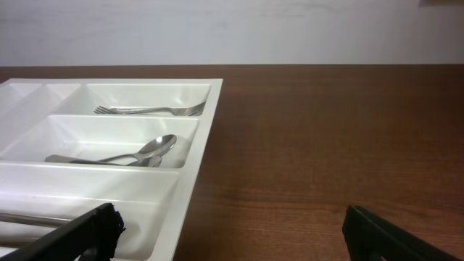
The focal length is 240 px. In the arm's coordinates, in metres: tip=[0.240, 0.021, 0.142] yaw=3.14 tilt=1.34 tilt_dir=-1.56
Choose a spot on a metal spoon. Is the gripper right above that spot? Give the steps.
Metal spoon: at (156, 148)
Where the gripper would land: below the image
Gap right in the image ≈ -0.110 m
Gap up in the image ≈ 0.192 m
Image right, in the arm's axes = (cos(yaw), sin(yaw)) = (cos(3.14), sin(3.14)) = (-1.000, 0.002)
Image up, in the arm's axes = (-sin(yaw), cos(yaw)) = (-0.002, -1.000)
Move = gap right × image right + gap up × image up = -0.110 × (-1.000, 0.002) + 0.192 × (-0.002, -1.000) = (0.110, -0.192) m
Target = tip + move = (0.240, 0.021) + (0.110, -0.192) = (0.350, -0.171) m
Distance to move = √(0.110² + (-0.192)²) = 0.221 m
Lined up (within 0.02 m)? 0.221 ≥ 0.02, so no
